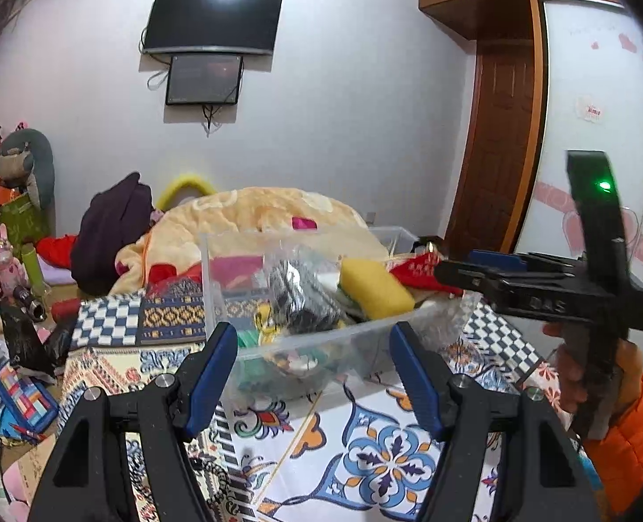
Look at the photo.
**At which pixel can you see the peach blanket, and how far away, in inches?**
(x=269, y=219), 31.4 inches

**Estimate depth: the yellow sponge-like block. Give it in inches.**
approximately 7.9 inches

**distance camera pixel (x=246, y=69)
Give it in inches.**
approximately 47.3 inches

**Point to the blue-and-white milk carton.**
I can't spot any blue-and-white milk carton.

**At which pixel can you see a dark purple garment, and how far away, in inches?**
(x=110, y=233), 23.8 inches

